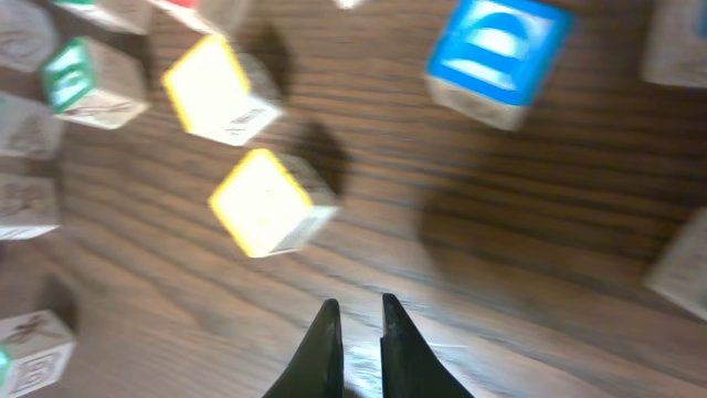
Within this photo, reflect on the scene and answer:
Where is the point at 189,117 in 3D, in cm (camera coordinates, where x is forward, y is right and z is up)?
(14.5, -6.5, 3.2)

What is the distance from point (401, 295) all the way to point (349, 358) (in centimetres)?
3.5

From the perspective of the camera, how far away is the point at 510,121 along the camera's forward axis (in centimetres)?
12.1

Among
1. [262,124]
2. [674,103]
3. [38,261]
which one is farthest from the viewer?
[38,261]

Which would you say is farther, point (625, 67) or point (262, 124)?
point (262, 124)

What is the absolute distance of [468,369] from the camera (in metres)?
0.131

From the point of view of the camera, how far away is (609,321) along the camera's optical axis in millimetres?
118

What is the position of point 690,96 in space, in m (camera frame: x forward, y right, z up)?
(0.114, 0.109, 0.032)

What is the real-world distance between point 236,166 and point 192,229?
0.131 feet

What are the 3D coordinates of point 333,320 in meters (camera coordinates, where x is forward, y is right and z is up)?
(0.079, -0.004, -0.027)

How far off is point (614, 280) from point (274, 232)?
0.381ft

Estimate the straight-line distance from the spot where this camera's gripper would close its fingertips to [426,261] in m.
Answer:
0.054

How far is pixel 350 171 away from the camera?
151mm

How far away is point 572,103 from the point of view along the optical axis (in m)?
0.125

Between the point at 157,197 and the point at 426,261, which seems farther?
the point at 157,197

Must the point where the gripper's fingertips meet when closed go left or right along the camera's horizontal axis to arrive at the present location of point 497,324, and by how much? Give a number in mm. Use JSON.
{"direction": "right", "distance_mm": 54}

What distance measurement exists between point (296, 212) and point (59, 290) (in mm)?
181

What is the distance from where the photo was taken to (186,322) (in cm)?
17.6

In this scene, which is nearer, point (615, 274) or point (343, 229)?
point (615, 274)

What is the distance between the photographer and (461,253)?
13.5cm

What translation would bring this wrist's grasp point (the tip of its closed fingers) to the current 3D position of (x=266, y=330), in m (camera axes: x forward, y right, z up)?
(0.066, -0.037, -0.025)

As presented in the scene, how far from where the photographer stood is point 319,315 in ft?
0.269

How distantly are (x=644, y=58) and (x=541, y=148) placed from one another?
0.139 ft

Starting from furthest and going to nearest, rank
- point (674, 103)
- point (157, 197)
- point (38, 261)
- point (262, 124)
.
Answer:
point (38, 261) > point (157, 197) > point (262, 124) > point (674, 103)

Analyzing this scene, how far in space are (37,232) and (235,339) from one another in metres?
0.146

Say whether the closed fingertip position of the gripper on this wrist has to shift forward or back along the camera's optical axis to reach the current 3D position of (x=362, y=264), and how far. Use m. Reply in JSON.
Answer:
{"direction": "forward", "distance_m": 0.053}

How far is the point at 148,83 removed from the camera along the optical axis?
19.3 centimetres
